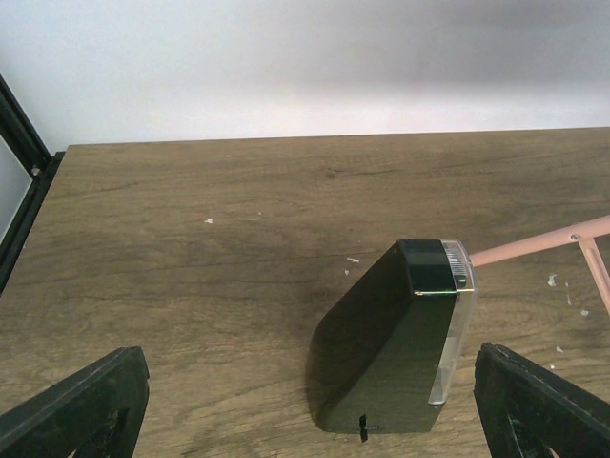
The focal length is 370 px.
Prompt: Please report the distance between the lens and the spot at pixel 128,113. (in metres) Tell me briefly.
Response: The distance between the lens and the spot at pixel 128,113 is 0.526 metres.

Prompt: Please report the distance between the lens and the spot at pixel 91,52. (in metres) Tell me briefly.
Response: The distance between the lens and the spot at pixel 91,52 is 0.460 metres.

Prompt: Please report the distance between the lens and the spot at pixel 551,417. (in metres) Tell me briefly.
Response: The distance between the lens and the spot at pixel 551,417 is 0.066 metres.

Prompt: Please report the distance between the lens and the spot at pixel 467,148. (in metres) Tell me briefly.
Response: The distance between the lens and the spot at pixel 467,148 is 0.586 metres.

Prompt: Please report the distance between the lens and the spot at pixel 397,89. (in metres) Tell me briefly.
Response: The distance between the lens and the spot at pixel 397,89 is 0.546 metres.

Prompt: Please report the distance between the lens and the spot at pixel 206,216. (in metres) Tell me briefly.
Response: The distance between the lens and the spot at pixel 206,216 is 0.473 metres.

